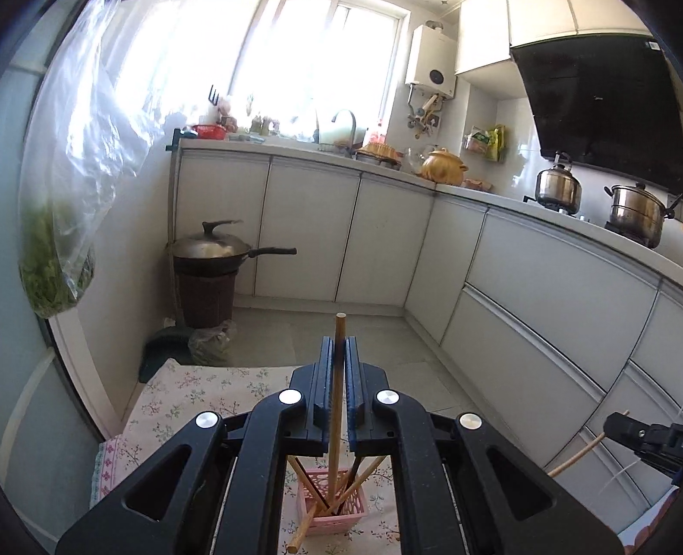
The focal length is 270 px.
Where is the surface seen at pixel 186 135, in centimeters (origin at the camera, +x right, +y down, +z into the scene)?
(-46.8, -43.2, 62.2)

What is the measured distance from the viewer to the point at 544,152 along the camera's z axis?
99.0cm

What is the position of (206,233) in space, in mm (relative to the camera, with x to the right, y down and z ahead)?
(-500, -163, 890)

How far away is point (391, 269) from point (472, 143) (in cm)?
95.8

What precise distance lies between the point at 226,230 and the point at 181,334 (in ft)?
1.601

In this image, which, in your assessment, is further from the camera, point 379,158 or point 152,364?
point 379,158

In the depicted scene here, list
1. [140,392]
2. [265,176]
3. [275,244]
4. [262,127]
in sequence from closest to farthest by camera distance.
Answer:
1. [140,392]
2. [265,176]
3. [275,244]
4. [262,127]

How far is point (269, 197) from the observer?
1071 millimetres

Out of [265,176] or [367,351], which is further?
[367,351]

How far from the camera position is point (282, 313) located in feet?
4.257

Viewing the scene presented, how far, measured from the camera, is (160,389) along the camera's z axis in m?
0.410

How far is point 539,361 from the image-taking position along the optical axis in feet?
2.045

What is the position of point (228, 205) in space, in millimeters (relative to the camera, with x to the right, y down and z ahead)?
(-482, -308, 1033)

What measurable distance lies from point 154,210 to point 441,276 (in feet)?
4.030

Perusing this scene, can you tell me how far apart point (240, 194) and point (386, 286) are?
2.814 feet

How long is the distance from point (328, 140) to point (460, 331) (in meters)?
1.226

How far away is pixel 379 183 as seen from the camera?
1.163 meters

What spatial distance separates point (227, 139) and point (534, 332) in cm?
164.2

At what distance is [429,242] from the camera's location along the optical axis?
1.286 m

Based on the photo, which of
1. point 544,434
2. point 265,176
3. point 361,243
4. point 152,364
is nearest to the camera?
point 544,434

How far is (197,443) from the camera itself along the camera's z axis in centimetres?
5.6

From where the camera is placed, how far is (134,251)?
64.7 centimetres

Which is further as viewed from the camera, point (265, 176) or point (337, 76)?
point (337, 76)
